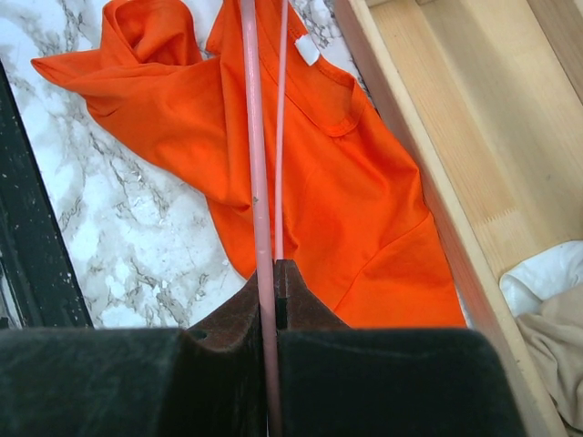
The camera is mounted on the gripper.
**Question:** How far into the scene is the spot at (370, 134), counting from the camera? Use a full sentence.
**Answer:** From where the picture was taken, the spot at (370, 134) is about 35.9 centimeters away.

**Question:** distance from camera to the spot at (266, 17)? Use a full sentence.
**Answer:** Along the camera's viewing axis, the spot at (266, 17) is 33.4 centimeters out.

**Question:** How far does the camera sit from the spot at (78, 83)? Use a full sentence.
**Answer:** In camera coordinates, the spot at (78, 83) has a depth of 34.5 centimeters.

